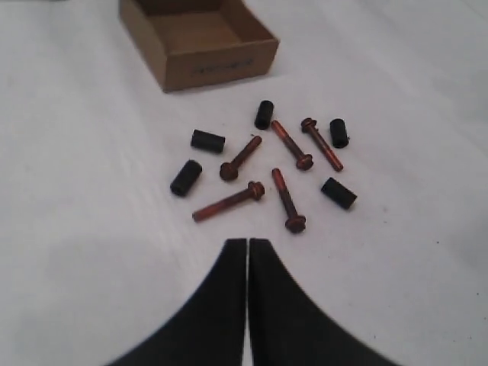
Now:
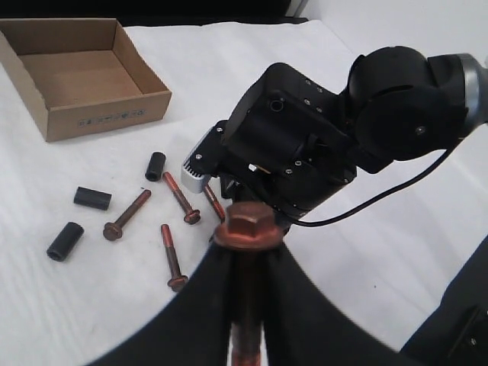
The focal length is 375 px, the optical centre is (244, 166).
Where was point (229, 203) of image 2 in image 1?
[341, 152]
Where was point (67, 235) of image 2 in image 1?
[188, 172]
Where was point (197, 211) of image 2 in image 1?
[310, 156]
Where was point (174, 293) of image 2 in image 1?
[292, 234]
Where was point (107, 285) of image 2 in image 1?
[226, 222]
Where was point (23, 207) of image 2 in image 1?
[147, 147]
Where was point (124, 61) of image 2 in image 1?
[229, 18]
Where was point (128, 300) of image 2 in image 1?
[247, 237]
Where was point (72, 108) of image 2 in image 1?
[188, 54]
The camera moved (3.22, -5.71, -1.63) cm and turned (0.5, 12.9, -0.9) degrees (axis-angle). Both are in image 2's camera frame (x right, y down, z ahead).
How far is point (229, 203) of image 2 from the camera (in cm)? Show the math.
Match in image 1: (341, 152)
Lens distortion: small
Corrected for the turn = (341, 152) rotated by (-0.5, -12.9, 0.9) degrees = (255, 157)
Disparity in y = 157 - 203 = -46 px
Pixels from centre = 157 - 166 = -9 px
Depth = (focal length * move down - pixels from centre * move ahead) / disparity = (375 * (-5.71) - (-9) * (-1.63)) / (-46) = (-2141.25 - 14.67) / (-46) = -2155.92 / (-46) = 46.9 cm
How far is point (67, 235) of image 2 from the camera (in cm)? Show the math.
Match in image 1: (188, 172)
Lens distortion: small
Corrected for the turn = (188, 172) rotated by (-0.5, -12.9, 0.9) degrees = (97, 174)
Disparity in y = 174 - 235 = -61 px
Pixels from centre = 174 - 166 = 8 px
Depth = (focal length * move down - pixels from centre * move ahead) / disparity = (375 * (-5.71) - 8 * (-1.63)) / (-61) = (-2141.25 - (-13.04)) / (-61) = -2128.21 / (-61) = 34.9 cm
